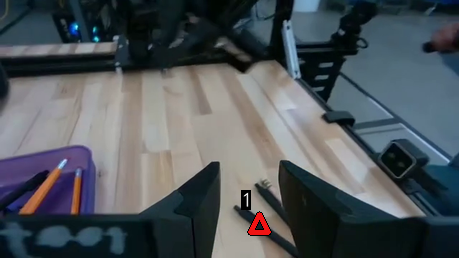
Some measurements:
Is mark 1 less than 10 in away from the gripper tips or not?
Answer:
Yes.
